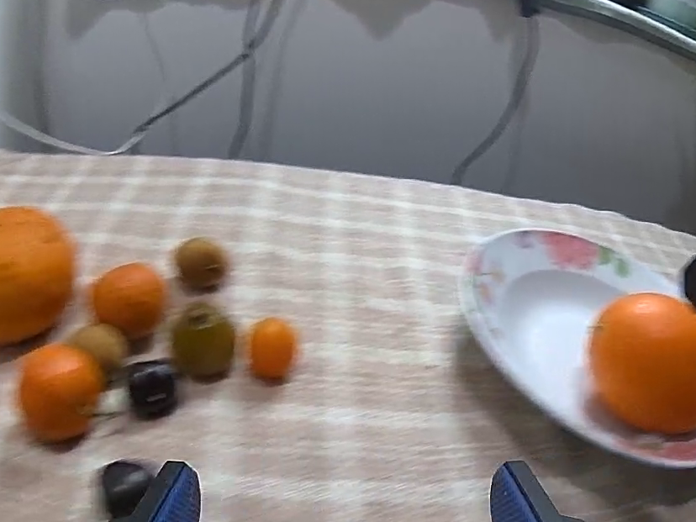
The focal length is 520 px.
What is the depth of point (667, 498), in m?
0.205
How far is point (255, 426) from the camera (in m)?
0.209
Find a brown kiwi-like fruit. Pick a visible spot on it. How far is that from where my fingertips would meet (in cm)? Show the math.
Where the fingertips would meet: pixel (346, 470), depth ≈ 13.1 cm
Brown kiwi-like fruit: pixel (203, 263), depth ≈ 25.6 cm
Ahead = object depth - fingertip depth = 25.6 - 13.1 = 12.5 cm
Right of the fingertips ≈ -7.3 cm
Down from the fingertips ≈ -7.1 cm
Total distance = √(ahead² + right² + down²) = √(12.5² + (-7.3)² + (-7.1)²) = 16.1 cm
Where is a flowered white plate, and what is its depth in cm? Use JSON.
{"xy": [530, 289], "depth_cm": 29.1}
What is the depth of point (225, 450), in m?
0.197
